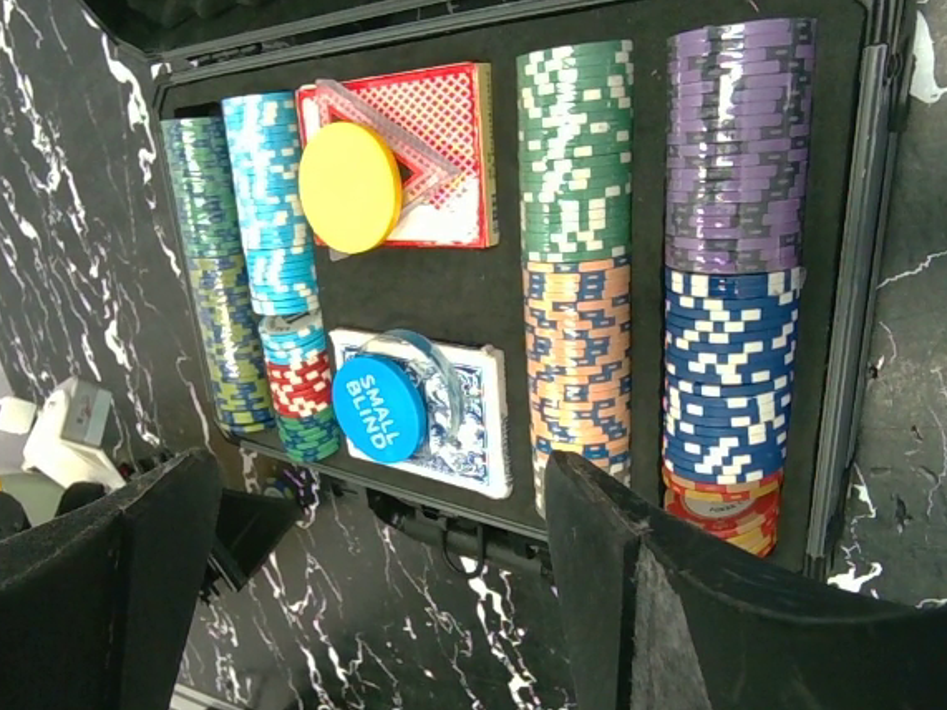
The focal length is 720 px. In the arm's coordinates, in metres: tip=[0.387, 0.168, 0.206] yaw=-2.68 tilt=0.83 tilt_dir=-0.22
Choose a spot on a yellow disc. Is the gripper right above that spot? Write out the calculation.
Yellow disc: at (352, 183)
Where the gripper would land: (641, 316)
Offset right in the image ≈ -0.110 m
Offset up in the image ≈ 0.039 m
Image right, in the arm's axes = (cos(yaw), sin(yaw)) = (cos(-2.68), sin(-2.68)) = (-0.895, -0.445)
Image up, in the arm's axes = (-sin(yaw), cos(yaw)) = (0.445, -0.895)
Move = offset right × image right + offset up × image up = -0.110 × (-0.895, -0.445) + 0.039 × (0.445, -0.895) = (0.116, 0.014) m
Goal = tip + move = (0.387, 0.168) + (0.116, 0.014) = (0.503, 0.182) m
Length of the move = √(0.116² + 0.014²) = 0.117 m
Lined up (within 0.02 m)? 0.117 ≥ 0.02, so no
